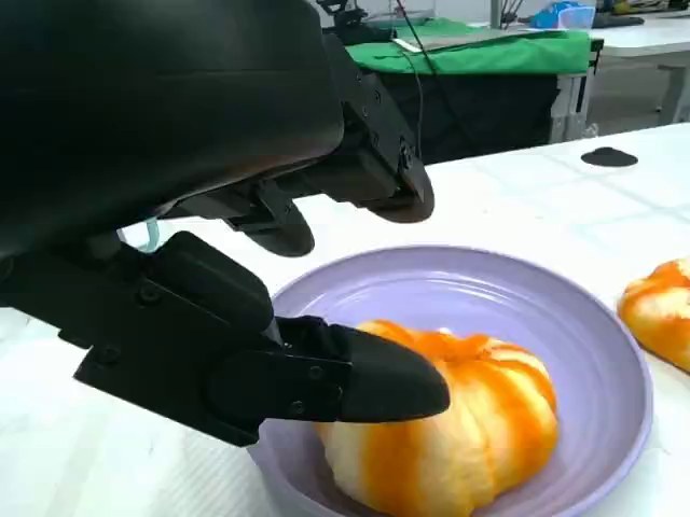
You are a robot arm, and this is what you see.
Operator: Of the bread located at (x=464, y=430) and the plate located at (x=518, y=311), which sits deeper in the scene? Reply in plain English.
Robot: Of the bread located at (x=464, y=430) and the plate located at (x=518, y=311), the one farther from the camera is the plate.
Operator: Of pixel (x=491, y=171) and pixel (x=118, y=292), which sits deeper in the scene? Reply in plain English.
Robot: Of pixel (x=491, y=171) and pixel (x=118, y=292), the one farther from the camera is pixel (x=491, y=171).
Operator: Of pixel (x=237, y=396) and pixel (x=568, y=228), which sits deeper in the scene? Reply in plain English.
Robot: Of pixel (x=237, y=396) and pixel (x=568, y=228), the one farther from the camera is pixel (x=568, y=228).
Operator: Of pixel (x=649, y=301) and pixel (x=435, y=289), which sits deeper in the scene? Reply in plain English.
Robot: Of pixel (x=649, y=301) and pixel (x=435, y=289), the one farther from the camera is pixel (x=435, y=289).
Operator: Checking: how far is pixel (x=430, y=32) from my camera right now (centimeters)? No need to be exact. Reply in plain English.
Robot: Measured from the camera, pixel (x=430, y=32) is 103 cm away.
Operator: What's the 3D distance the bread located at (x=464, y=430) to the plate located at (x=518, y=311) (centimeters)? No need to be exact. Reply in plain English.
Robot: A straight line from the bread located at (x=464, y=430) to the plate located at (x=518, y=311) would be 13 cm long.
